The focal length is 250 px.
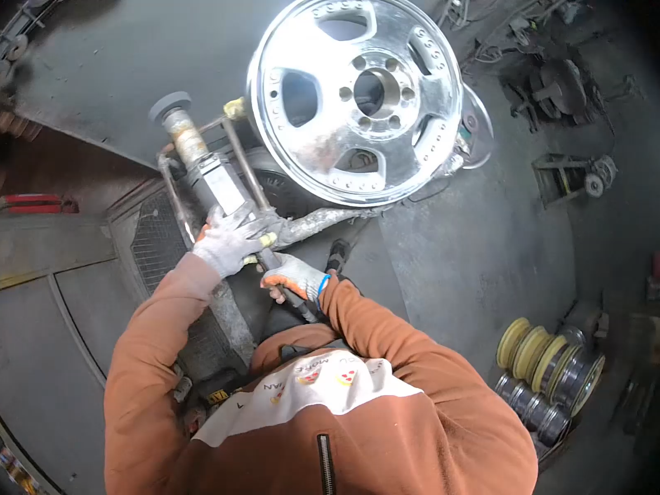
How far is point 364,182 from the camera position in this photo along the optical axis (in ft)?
1.629

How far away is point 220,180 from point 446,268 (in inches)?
50.59

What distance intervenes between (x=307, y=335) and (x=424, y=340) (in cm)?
25.6

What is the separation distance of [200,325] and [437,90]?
1.380 m

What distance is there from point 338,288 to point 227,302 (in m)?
0.916

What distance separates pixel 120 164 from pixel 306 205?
1.108 meters

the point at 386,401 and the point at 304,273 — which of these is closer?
the point at 386,401

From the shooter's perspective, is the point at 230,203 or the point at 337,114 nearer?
the point at 337,114

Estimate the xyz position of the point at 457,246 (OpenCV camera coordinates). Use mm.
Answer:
(737, -11, 1326)

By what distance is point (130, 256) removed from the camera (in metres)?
1.044

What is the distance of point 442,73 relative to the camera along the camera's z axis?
410mm

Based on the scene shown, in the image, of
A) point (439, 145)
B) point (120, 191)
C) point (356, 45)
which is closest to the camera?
point (356, 45)

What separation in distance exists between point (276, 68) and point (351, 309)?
16.29 inches

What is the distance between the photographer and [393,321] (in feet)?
1.203

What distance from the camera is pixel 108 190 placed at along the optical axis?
96.2 cm

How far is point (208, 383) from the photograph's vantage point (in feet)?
3.683

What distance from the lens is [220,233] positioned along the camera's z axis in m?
0.391

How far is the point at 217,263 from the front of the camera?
1.285 ft

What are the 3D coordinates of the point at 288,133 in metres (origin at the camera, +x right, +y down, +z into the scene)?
(-0.068, -0.194, 0.392)

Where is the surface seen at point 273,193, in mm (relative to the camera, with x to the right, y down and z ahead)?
(-195, -192, 859)

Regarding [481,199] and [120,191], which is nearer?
[120,191]

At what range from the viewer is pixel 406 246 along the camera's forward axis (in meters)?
1.283

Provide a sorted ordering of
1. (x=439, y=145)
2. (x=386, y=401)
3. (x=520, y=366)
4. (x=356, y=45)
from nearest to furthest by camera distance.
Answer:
(x=386, y=401), (x=356, y=45), (x=439, y=145), (x=520, y=366)
